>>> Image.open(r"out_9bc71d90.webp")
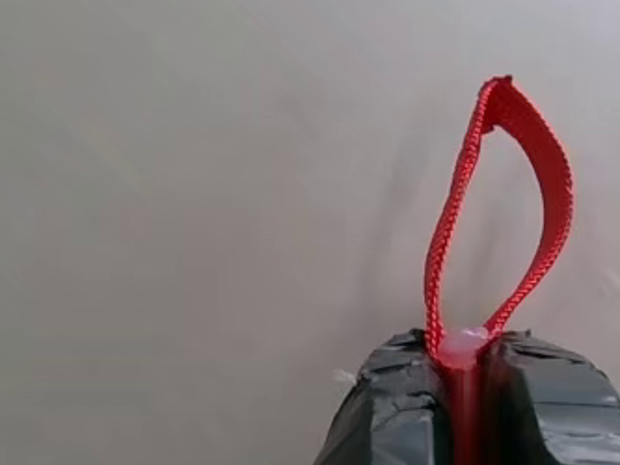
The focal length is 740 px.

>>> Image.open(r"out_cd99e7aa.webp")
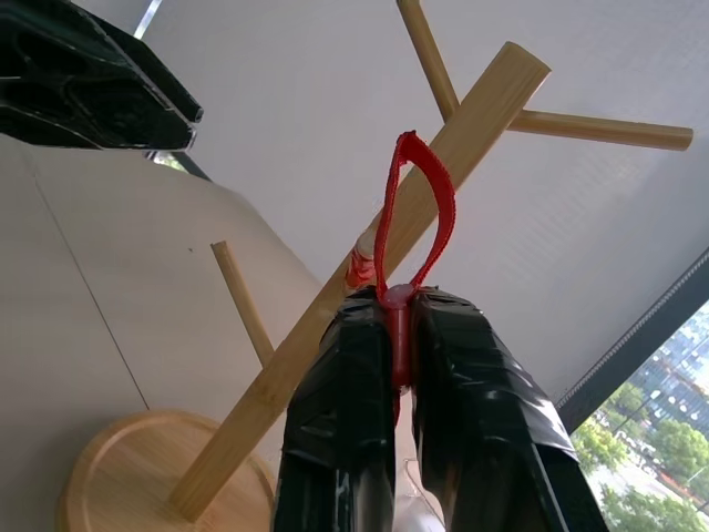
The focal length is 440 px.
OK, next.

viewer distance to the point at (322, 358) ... 72 millimeters
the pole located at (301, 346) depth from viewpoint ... 201 millimeters
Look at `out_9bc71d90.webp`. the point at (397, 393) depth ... 74 millimeters
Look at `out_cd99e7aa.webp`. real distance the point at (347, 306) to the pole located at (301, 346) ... 118 millimeters
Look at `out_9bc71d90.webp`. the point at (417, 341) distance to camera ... 93 millimeters
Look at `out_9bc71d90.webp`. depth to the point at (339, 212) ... 137 millimeters
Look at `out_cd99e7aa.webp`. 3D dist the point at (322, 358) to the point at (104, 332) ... 312 millimeters
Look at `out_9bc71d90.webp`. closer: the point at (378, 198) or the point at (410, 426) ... the point at (410, 426)
